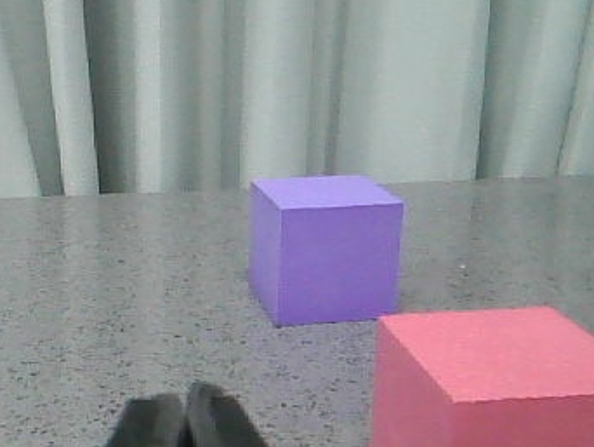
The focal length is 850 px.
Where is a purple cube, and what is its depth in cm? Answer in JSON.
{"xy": [327, 249], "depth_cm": 40.4}
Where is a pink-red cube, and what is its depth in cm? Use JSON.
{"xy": [513, 439], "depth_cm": 22.8}
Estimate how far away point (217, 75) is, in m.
0.67
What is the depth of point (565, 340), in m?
0.26
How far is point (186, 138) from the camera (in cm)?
67.8
